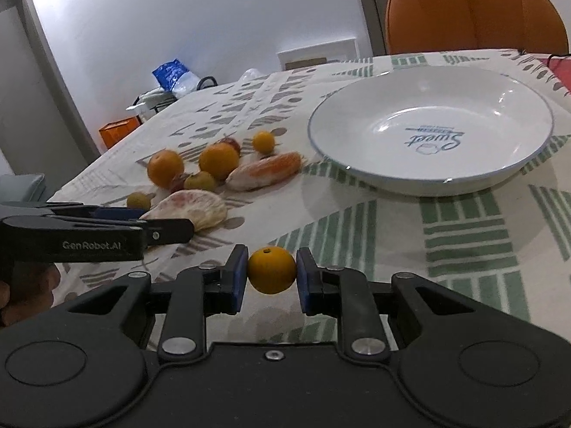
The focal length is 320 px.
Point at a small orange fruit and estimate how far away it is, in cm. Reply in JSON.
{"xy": [271, 267], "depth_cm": 11.9}
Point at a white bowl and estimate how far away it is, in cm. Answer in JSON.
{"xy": [429, 131], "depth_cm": 26.6}
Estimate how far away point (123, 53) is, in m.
2.142
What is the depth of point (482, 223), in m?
0.170
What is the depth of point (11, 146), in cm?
194.2
